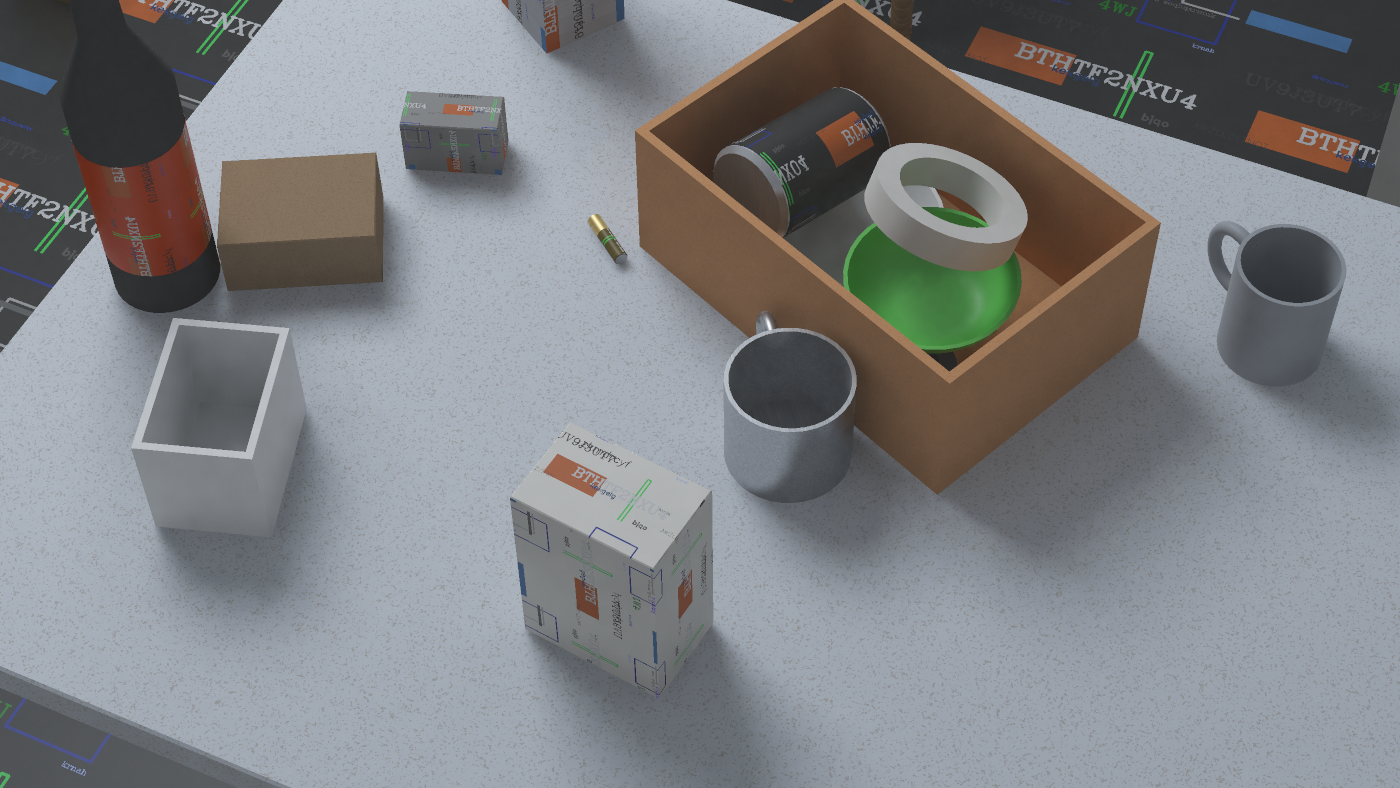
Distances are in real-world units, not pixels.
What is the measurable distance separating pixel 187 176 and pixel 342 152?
0.191m

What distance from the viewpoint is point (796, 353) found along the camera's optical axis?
1684 millimetres

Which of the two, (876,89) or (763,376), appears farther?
(876,89)

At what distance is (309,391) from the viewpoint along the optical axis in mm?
1738

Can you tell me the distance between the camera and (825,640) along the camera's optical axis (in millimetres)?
1609

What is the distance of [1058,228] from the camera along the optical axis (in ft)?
5.737

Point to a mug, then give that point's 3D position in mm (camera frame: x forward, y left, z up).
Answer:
[788,396], at (1721, -61, -2)

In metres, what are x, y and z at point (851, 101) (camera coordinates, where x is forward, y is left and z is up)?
(1.755, -0.106, 0.204)

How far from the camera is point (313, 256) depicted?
1771 mm

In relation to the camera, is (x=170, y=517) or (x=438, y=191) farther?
(x=438, y=191)

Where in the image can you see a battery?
(607, 239)

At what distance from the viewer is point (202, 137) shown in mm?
1888

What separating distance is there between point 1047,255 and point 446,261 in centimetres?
42.9

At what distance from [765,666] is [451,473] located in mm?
259

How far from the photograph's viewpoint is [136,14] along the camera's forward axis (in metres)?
3.256

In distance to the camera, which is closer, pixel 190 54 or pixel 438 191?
pixel 438 191

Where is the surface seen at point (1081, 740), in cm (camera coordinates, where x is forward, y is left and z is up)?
(156.3, -23.7, -21.5)

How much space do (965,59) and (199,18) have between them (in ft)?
3.237

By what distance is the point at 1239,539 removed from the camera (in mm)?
1655
